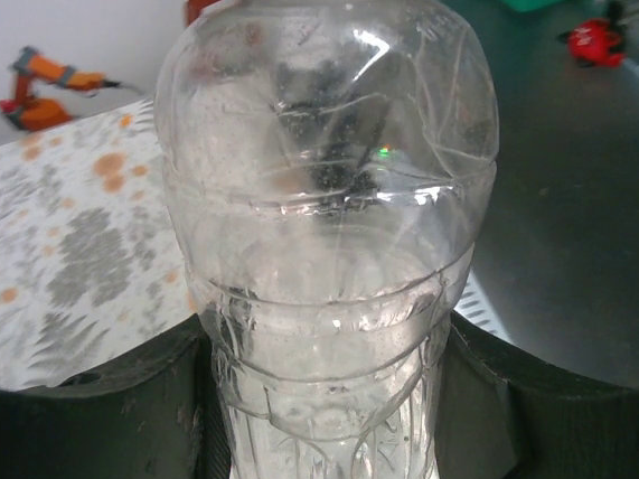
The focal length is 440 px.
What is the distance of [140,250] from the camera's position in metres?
0.540

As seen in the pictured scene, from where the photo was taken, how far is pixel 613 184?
48.5cm

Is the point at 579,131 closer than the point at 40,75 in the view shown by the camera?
Yes

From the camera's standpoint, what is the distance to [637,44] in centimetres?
59.9

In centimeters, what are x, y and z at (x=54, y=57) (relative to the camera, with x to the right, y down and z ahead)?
(-41.1, -28.2, 68.3)

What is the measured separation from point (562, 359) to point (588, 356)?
0.92 inches

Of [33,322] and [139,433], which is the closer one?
[139,433]

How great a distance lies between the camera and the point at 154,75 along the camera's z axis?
75.2 cm

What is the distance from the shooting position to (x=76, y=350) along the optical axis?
0.478 metres

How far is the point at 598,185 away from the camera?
1.599ft

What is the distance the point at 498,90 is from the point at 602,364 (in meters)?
0.377

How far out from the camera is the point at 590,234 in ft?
1.500

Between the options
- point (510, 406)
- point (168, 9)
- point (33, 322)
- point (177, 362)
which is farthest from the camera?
point (168, 9)

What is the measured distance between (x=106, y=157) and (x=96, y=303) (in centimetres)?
24.0

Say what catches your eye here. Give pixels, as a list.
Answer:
- colourless bottle (326, 252)

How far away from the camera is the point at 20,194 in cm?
62.6

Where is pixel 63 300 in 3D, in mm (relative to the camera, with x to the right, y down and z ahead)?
(-301, 72, 517)

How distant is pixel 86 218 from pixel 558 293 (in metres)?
0.572
